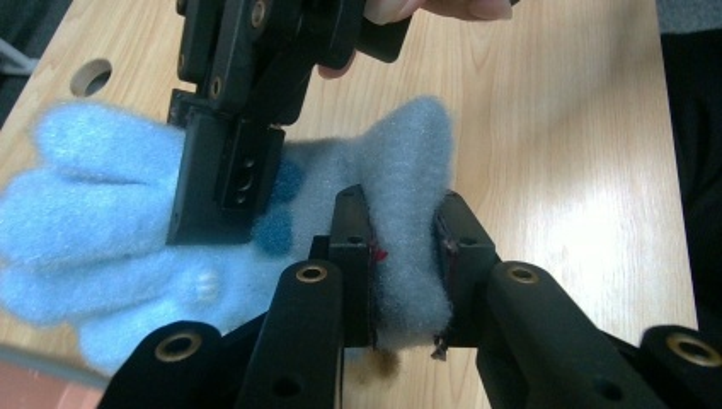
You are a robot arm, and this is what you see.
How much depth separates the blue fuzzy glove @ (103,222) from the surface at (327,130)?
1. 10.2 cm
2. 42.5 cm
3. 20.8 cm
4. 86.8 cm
3.

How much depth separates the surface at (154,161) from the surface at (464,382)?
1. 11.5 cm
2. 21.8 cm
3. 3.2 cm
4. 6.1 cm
1.

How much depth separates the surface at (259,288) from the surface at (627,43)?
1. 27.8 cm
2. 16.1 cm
2.

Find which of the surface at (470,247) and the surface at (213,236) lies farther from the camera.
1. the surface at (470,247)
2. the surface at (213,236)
2.

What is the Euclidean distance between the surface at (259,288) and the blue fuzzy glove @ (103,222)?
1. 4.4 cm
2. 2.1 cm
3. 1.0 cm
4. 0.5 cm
1.

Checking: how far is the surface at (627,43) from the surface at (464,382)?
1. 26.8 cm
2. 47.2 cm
1.

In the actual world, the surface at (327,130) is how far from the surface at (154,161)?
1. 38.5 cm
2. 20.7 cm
2.

